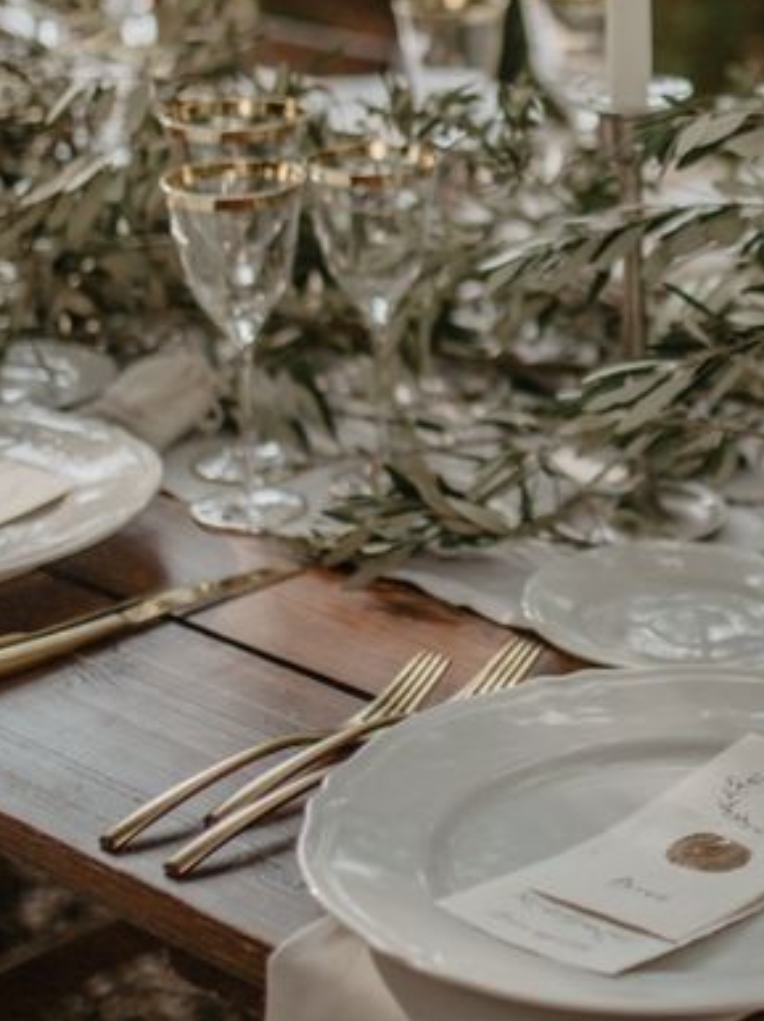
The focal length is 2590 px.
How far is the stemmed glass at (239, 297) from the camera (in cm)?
186.6
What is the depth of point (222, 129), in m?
2.146
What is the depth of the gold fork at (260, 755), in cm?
150.8
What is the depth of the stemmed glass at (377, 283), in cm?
187.2
